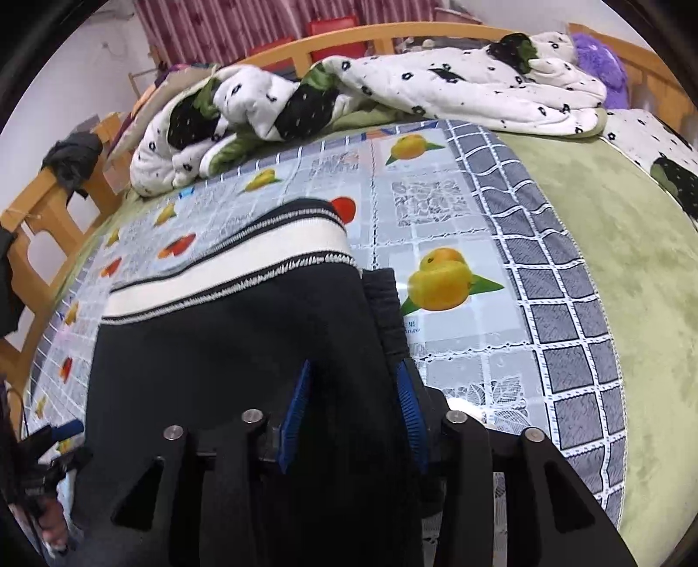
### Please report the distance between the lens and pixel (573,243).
18.9 cm.

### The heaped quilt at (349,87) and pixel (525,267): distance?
50.9 cm.

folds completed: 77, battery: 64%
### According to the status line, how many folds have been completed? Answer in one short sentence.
77 folds have been completed.

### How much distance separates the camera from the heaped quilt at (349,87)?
44.2 cm.

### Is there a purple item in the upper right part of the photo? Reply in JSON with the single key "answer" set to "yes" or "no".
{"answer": "yes"}

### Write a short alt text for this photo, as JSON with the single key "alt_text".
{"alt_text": "A gripper in front of a black garment with a white stripe, spread on a fruit-patterned sheet on a bed."}

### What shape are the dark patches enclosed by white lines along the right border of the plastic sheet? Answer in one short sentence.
They are roughly four-sided, like squares or rectangles.

